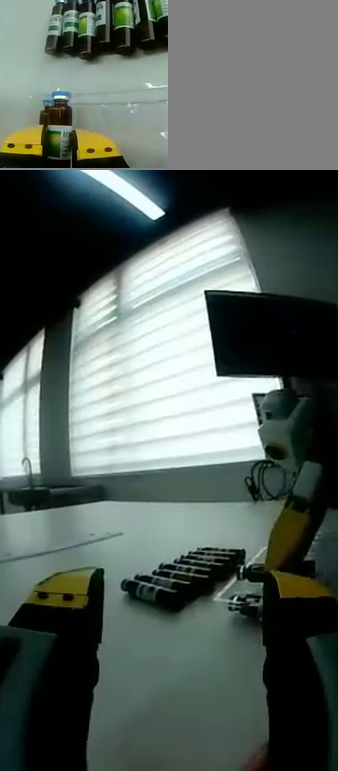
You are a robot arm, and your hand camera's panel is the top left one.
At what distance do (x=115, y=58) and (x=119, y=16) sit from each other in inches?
1.44

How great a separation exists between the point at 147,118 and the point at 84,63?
0.079m

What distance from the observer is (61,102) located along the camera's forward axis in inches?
5.05

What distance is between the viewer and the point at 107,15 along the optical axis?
0.464 ft

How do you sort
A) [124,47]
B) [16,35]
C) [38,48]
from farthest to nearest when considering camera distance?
[16,35] → [38,48] → [124,47]

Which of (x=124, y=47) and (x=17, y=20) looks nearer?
(x=124, y=47)

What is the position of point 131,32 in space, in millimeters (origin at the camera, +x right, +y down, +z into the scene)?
(38, -39, 129)

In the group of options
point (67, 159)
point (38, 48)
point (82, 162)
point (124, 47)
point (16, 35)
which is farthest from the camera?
point (16, 35)

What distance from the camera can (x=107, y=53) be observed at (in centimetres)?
15.5

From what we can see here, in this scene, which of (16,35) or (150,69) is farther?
(16,35)

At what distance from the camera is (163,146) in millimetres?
116

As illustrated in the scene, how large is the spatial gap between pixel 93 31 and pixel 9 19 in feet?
0.626

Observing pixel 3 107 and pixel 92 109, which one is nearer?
pixel 92 109

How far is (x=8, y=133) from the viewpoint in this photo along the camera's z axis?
205 mm

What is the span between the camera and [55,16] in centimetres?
17.5

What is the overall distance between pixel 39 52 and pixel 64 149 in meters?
0.130

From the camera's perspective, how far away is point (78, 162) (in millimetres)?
78

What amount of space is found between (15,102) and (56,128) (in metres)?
0.115

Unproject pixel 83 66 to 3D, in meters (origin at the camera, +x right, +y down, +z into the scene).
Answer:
(-0.001, -0.017, 0.166)

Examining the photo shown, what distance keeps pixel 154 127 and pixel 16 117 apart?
0.157 metres

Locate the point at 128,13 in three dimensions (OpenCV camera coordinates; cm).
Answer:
(3.8, -5.6, 13.1)

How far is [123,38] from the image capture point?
0.131m

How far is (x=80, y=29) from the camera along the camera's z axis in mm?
153
